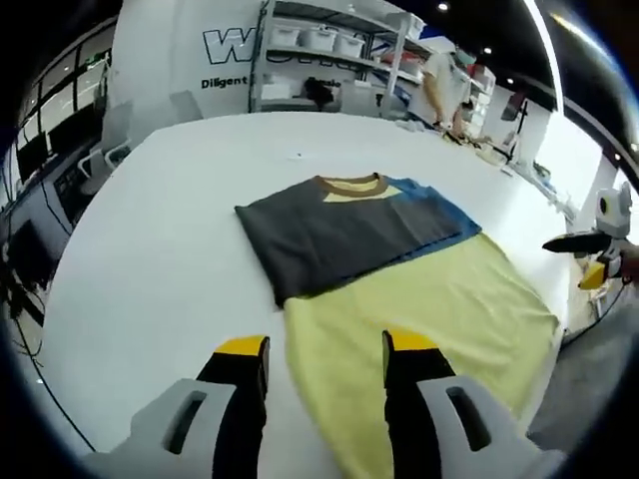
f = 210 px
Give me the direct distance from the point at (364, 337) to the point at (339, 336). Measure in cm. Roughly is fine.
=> 2
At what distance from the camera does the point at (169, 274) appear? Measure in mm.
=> 170
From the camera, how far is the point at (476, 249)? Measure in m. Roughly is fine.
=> 0.27
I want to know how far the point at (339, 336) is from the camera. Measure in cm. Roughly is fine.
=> 16
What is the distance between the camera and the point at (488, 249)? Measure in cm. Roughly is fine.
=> 27
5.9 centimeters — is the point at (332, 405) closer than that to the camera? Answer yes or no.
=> no
